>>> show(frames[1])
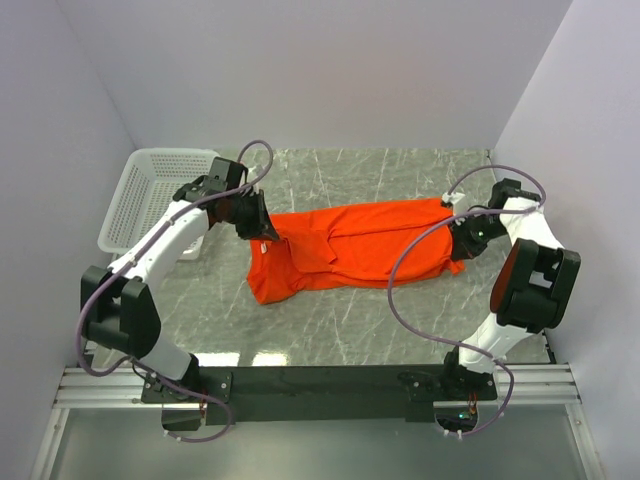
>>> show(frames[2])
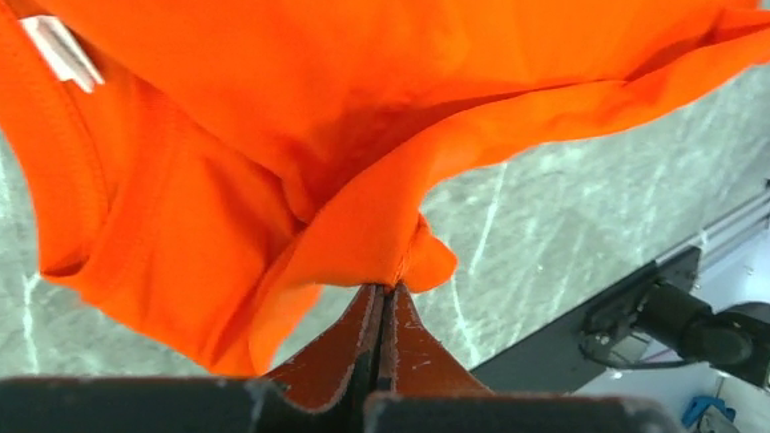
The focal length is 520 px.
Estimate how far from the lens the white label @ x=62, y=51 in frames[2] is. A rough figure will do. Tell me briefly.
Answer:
Somewhere near 0.20 meters.
